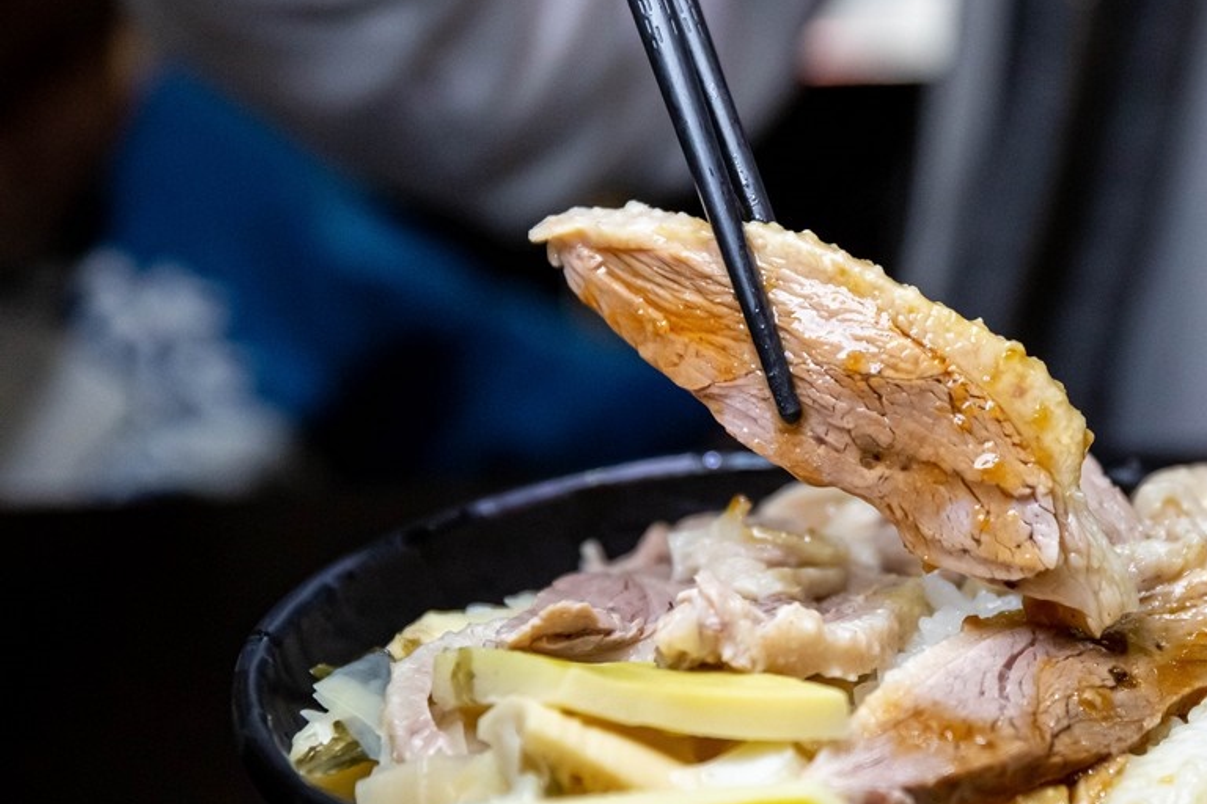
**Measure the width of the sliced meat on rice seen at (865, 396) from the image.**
around 3 centimeters

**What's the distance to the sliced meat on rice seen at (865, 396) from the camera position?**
around 28 centimeters

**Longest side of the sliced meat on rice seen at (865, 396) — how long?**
around 9 centimeters

